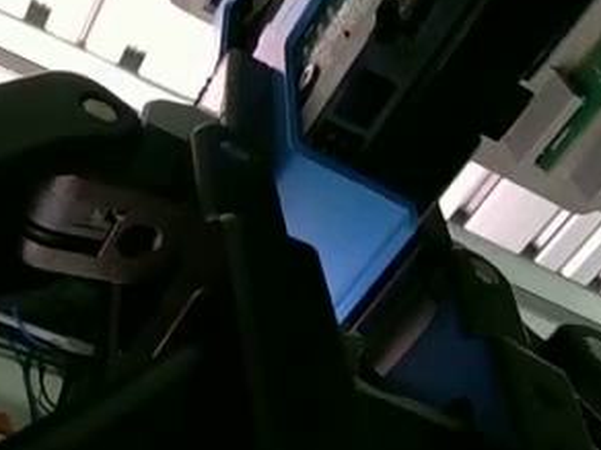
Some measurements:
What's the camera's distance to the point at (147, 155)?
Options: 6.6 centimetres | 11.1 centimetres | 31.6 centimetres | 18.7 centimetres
11.1 centimetres
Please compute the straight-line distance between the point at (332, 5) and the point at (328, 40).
1.0 centimetres
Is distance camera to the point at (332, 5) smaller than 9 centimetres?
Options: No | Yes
No
